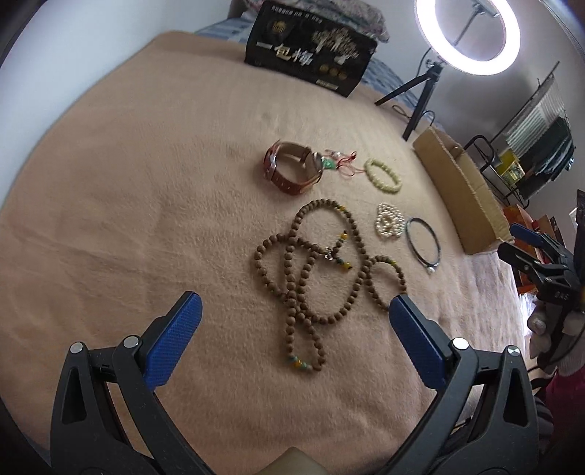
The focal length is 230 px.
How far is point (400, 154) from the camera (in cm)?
35.4
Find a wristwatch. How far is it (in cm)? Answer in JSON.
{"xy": [311, 160], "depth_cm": 22.3}
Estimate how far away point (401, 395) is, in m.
0.147
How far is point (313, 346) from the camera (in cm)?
15.1
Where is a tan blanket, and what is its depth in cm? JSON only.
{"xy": [143, 200], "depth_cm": 15.4}
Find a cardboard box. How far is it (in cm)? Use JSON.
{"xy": [482, 226], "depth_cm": 25.1}
